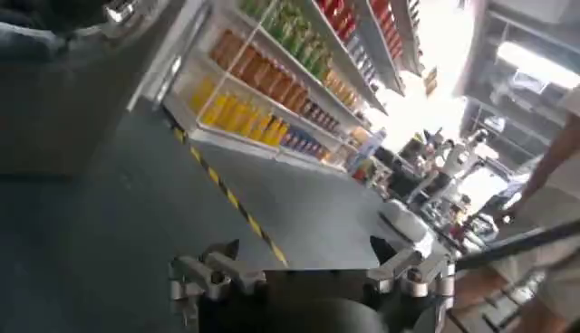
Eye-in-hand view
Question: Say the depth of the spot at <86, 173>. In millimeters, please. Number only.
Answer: 875

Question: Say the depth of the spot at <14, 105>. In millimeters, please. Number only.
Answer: 639

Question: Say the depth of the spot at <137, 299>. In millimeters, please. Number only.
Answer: 690

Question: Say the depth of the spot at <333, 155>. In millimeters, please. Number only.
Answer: 3779

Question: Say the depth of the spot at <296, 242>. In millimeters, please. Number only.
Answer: 1554

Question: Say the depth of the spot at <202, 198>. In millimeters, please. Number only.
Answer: 1282

